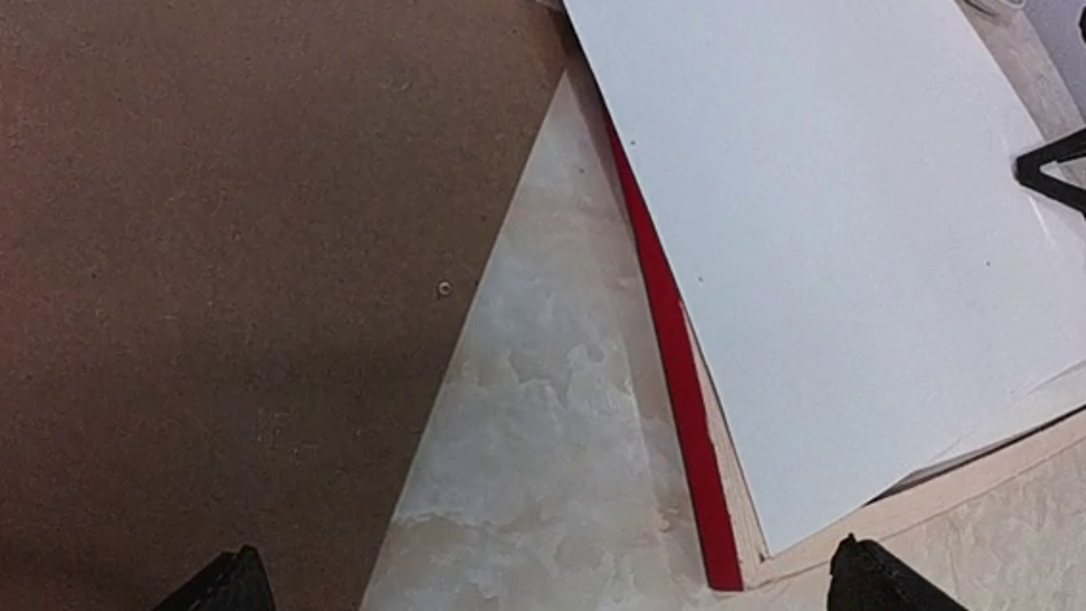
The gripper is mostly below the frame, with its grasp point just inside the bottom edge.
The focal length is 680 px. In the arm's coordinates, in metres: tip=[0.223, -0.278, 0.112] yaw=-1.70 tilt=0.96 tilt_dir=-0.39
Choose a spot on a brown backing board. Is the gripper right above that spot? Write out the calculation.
Brown backing board: at (225, 123)
Where the gripper would land: (422, 582)
Offset right in the picture ≈ -0.079 m
Offset up in the picture ≈ 0.145 m
Picture right, in the arm's axes = (cos(yaw), sin(yaw)) = (cos(-1.70), sin(-1.70)) = (-0.129, -0.992)
Picture up, in the arm's axes = (-sin(yaw), cos(yaw)) = (0.992, -0.129)
Move = offset right · picture right + offset up · picture up = -0.079 · (-0.129, -0.992) + 0.145 · (0.992, -0.129) = (0.154, 0.060) m
Goal = tip + move = (0.223, -0.278) + (0.154, 0.060) = (0.377, -0.218) m
Distance to move = √(0.154² + 0.060²) = 0.165 m
Lined up (within 0.02 m)? 0.165 ≥ 0.02, so no
